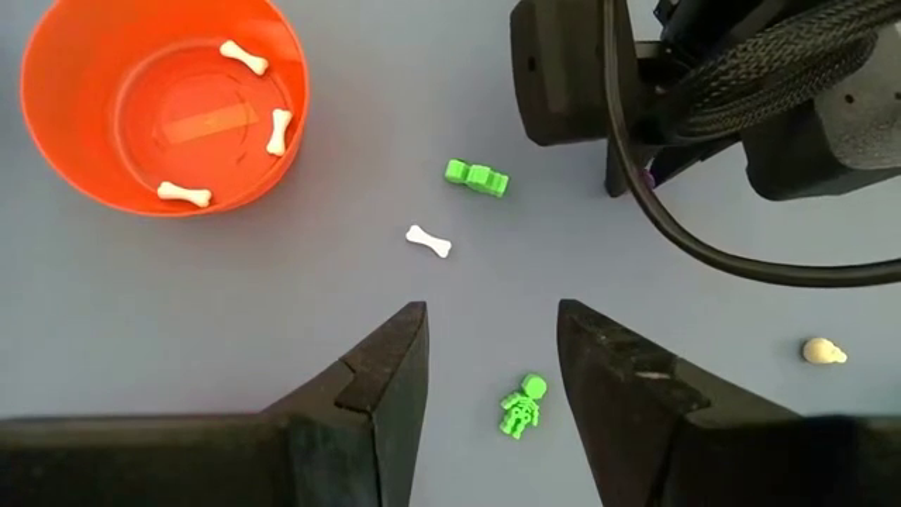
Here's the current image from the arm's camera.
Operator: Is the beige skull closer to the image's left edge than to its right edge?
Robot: No.
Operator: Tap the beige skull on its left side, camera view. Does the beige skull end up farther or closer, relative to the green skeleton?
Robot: Farther.
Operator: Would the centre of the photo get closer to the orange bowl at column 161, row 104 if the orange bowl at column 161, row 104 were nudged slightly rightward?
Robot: Yes.
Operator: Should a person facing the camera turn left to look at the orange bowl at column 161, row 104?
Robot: No.
